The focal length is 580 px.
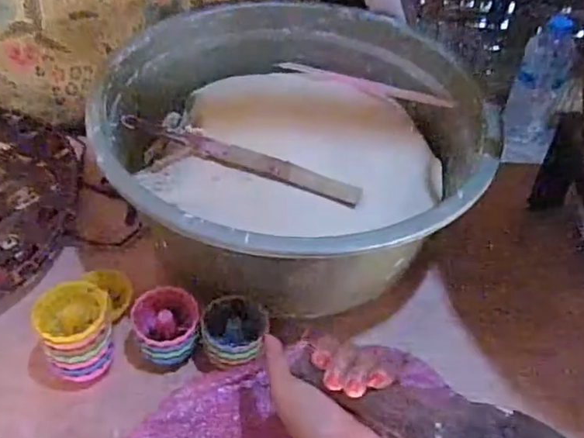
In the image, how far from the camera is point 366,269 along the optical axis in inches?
22.17

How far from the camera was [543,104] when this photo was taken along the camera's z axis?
0.91 meters

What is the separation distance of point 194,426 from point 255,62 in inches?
18.66

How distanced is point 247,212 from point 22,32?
436 millimetres

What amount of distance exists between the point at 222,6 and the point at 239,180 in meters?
0.27

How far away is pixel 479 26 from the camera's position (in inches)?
35.91

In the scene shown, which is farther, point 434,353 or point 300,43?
point 300,43

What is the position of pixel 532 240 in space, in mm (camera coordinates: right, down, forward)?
(283, 26, 708)

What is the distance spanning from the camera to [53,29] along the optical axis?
2.511 ft

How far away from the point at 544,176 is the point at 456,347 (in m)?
0.25

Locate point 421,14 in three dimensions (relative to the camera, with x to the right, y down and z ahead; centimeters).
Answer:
(19.3, -30.9, 88.5)

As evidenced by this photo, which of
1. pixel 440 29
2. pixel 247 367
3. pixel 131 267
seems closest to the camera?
pixel 247 367

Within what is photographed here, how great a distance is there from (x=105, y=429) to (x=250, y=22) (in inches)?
20.49

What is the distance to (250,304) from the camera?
563mm

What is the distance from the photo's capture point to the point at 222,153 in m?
0.61

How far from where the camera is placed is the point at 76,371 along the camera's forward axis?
515 mm

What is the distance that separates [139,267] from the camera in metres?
0.64

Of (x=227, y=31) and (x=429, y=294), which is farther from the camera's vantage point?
(x=227, y=31)

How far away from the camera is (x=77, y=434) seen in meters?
0.52

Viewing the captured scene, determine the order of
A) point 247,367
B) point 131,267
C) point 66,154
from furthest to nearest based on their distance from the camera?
point 66,154 > point 131,267 > point 247,367

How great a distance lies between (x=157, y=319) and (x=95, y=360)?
65 millimetres

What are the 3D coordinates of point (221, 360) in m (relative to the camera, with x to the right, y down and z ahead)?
(-0.067, 0.133, 0.543)

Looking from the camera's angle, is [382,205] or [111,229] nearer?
[382,205]
